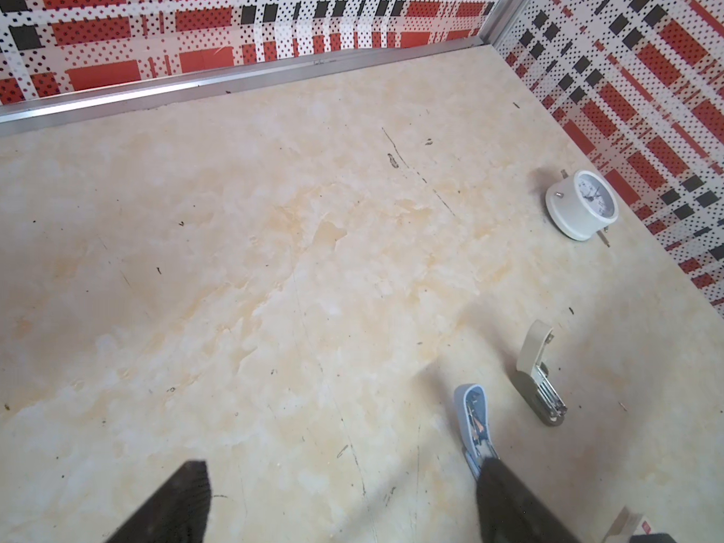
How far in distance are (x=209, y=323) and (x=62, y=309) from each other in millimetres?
107

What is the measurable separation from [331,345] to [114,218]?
0.720ft

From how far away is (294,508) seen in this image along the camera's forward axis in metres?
0.272

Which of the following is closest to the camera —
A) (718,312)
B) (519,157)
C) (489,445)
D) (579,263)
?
(489,445)

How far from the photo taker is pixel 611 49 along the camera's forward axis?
630 mm

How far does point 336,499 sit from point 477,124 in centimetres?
51.3

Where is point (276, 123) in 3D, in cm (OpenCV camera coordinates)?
(-10.0, -16.1, 42.2)

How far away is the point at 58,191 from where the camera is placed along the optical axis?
0.984ft

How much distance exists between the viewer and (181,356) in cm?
28.4

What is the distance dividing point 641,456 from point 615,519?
8.1 cm

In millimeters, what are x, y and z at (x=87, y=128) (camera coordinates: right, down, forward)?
(-262, -127, 333)

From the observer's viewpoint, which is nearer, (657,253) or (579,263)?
(579,263)

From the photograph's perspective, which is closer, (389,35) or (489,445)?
(489,445)

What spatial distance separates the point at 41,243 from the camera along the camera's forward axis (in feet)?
0.915

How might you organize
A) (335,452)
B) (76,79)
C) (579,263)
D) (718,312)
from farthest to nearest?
(718,312)
(579,263)
(76,79)
(335,452)

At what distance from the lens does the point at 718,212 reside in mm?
609

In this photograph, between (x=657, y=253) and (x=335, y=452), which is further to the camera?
(x=657, y=253)

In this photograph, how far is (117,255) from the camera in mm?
297

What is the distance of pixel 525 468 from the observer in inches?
14.10

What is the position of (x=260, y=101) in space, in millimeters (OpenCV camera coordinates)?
(-121, -188, 427)

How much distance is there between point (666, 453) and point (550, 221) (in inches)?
11.42

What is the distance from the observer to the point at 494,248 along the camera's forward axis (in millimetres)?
469

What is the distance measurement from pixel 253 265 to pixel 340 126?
0.713ft
